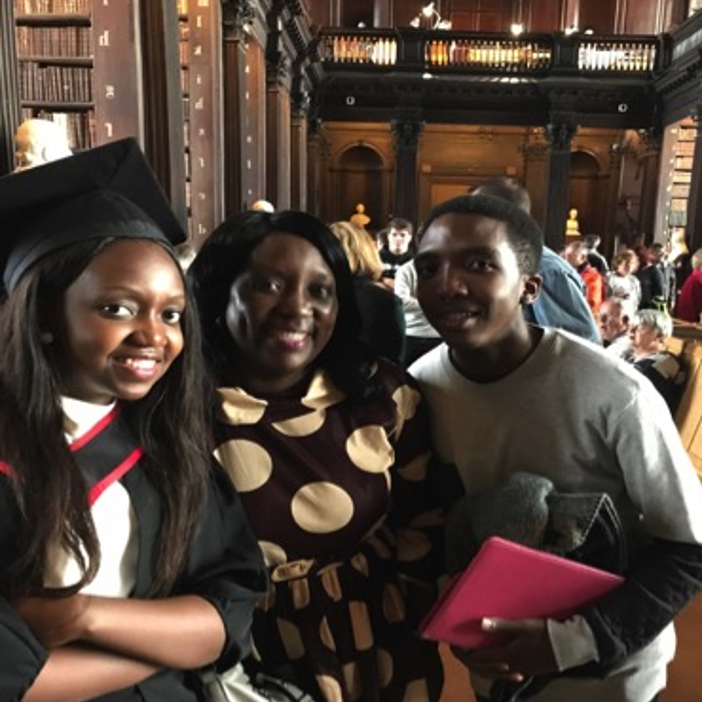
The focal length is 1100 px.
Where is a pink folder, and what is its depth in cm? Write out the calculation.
Pixel: (511, 592)
Edges: (424, 619), (621, 577)
Apparent span = √((621 - 424)² + (619 - 577)²) = 201 px
Physical span ≈ 28.3 cm
Distance from the camera = focal length · physical span / apparent span = 1100 · 28.3 / 201 = 154.9 cm
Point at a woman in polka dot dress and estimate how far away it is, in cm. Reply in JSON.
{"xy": [332, 513], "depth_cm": 158.0}
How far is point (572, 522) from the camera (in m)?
1.541
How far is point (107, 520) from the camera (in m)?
1.447
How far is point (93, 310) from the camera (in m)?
1.427
